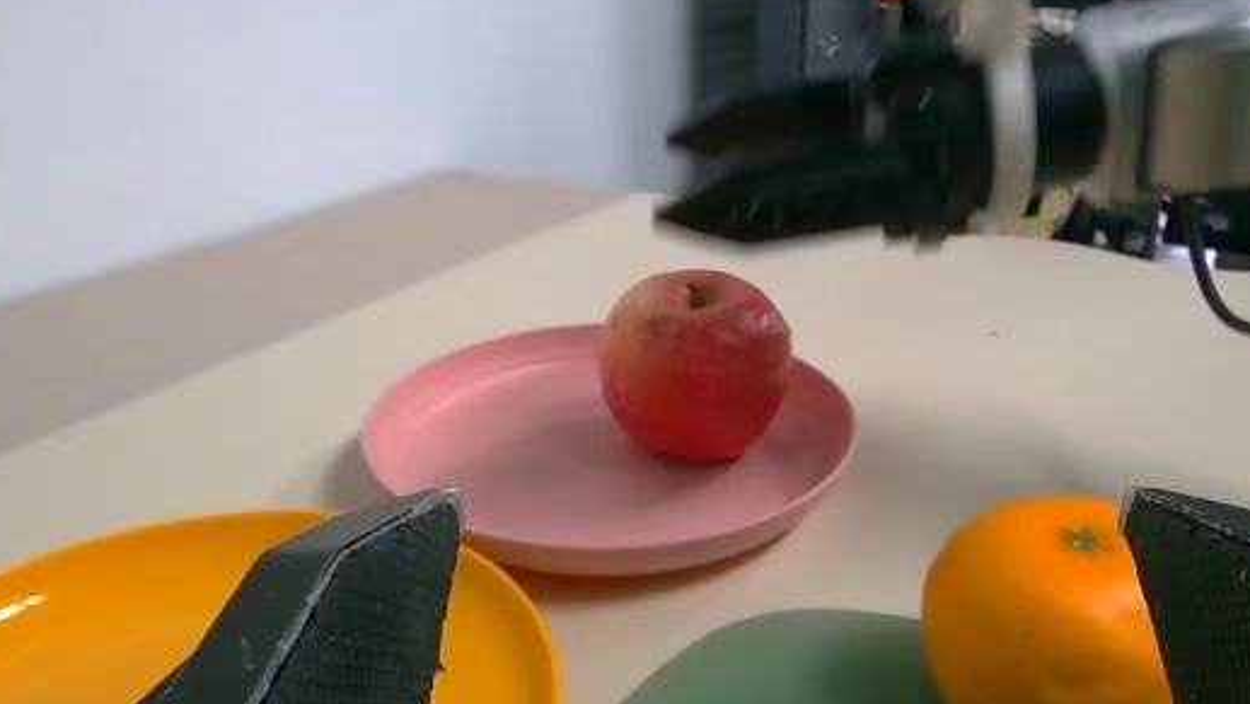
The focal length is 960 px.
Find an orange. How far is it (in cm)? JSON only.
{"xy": [1036, 627], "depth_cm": 22.6}
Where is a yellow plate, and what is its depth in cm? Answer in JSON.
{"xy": [54, 642], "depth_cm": 27.6}
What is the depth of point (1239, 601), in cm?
8.0
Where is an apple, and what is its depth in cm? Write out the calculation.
Pixel: (692, 344)
Edge pixels: (696, 269), (696, 460)
Span in the image = 460 − 269 = 191 px
True span ≈ 7.7 cm
Depth = focal length × true span / span in the image = 960 × 7.7 / 191 = 38.7 cm
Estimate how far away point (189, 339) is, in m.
0.506
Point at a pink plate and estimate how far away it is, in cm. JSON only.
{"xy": [504, 422], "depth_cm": 40.5}
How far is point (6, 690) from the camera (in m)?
0.260
